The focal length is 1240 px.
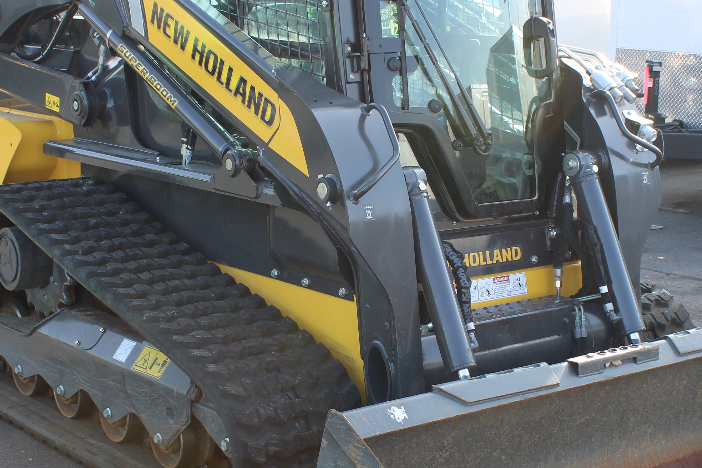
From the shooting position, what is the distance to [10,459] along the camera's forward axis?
16.3 ft

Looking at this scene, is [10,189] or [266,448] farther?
[10,189]

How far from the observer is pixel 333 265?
4.32 m

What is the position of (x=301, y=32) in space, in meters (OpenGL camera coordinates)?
(-0.18, 0.74, -4.54)

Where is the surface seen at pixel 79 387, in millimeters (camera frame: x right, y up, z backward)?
(-1087, -618, -4982)

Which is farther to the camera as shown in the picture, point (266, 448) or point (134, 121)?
point (134, 121)

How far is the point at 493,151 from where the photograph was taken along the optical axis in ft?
15.7

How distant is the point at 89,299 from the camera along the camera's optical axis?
5196 millimetres

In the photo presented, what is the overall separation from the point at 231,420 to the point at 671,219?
6926 millimetres

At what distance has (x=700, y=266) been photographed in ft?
27.4

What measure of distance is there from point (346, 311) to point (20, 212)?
1.64 m

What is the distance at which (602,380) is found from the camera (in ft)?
13.2

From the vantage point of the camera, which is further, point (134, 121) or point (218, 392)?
point (134, 121)

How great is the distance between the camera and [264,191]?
14.4 feet

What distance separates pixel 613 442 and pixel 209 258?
5.80 ft

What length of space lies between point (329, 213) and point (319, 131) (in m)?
0.27

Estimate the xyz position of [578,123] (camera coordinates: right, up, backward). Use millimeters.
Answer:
(914, 442, -4943)

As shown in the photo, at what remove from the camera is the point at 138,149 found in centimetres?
531

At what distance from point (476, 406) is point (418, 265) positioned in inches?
25.0

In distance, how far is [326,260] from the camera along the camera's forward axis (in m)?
4.35

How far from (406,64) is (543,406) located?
52.8 inches
